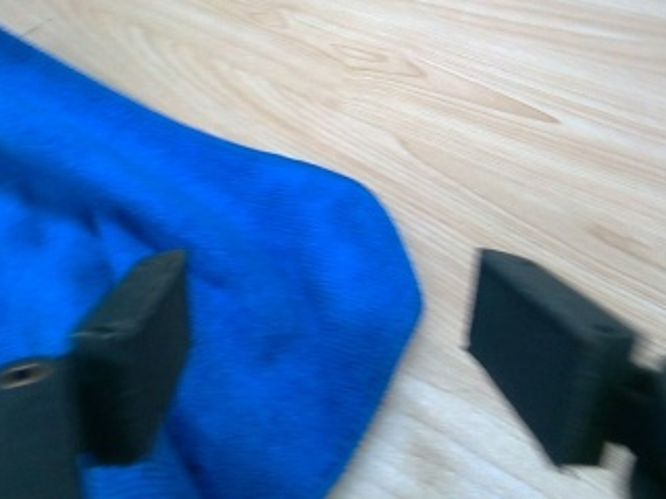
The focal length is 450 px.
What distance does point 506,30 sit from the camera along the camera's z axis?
0.270 meters

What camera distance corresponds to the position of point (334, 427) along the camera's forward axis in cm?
13.8

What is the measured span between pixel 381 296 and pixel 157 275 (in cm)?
9.6

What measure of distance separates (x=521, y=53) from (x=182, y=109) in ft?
0.626

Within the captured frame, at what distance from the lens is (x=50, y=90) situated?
20.1cm

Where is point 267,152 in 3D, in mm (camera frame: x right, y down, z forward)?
(-31, -45, 208)

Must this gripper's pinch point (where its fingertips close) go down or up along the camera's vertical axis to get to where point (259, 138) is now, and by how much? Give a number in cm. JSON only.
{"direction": "up", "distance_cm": 6.4}

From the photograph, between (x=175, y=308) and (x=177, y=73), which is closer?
(x=175, y=308)

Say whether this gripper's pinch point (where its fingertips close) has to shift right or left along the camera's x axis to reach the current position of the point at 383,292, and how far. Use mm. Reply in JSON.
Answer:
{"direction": "right", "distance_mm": 19}

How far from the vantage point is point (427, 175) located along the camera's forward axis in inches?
8.37

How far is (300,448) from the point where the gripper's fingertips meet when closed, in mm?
55

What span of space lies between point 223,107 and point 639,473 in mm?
237

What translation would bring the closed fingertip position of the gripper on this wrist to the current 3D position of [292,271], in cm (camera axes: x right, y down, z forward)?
(-1.4, 0.2, 5.5)

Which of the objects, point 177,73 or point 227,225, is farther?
point 177,73

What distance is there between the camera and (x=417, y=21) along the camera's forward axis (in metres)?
0.281

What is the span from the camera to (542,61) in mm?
253

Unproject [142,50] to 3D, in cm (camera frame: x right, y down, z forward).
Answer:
(-12.5, -13.0, 28.5)

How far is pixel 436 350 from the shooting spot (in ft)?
0.548

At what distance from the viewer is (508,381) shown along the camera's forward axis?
8.6 cm

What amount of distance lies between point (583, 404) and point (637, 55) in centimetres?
25.1

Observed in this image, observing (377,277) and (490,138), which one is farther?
(490,138)

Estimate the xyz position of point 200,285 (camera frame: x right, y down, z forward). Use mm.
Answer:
(-49, 14, 164)

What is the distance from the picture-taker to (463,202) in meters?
0.203

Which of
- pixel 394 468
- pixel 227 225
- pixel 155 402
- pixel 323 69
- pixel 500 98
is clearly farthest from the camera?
pixel 323 69

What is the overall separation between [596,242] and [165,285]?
0.571ft

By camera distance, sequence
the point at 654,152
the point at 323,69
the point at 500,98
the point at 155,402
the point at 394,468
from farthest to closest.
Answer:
the point at 323,69 → the point at 500,98 → the point at 654,152 → the point at 394,468 → the point at 155,402
